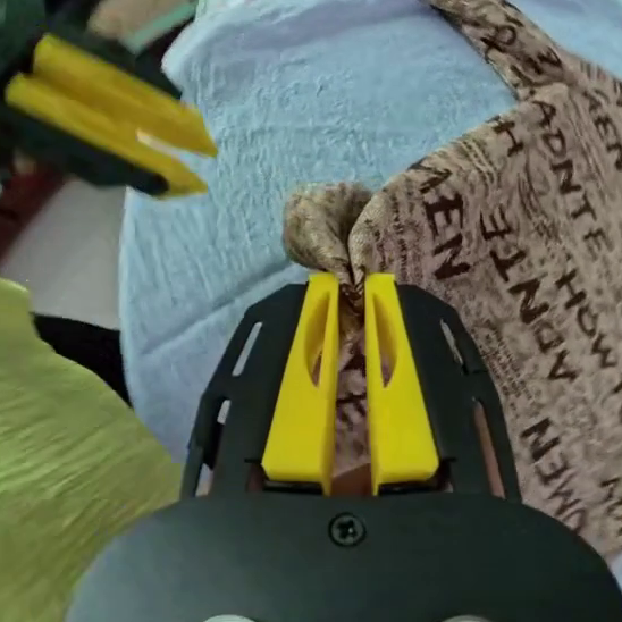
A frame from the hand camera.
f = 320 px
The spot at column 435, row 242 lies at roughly 22.6 cm from the camera.
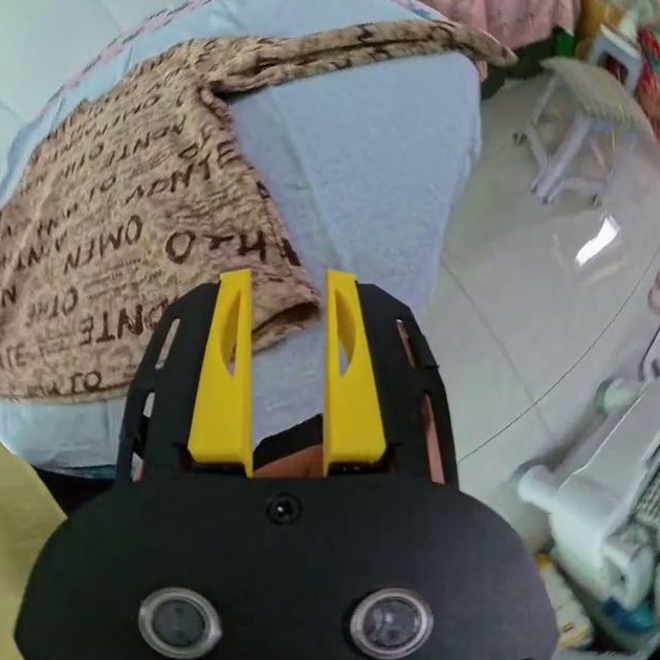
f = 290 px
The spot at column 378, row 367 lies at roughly 8.3 cm from the camera.
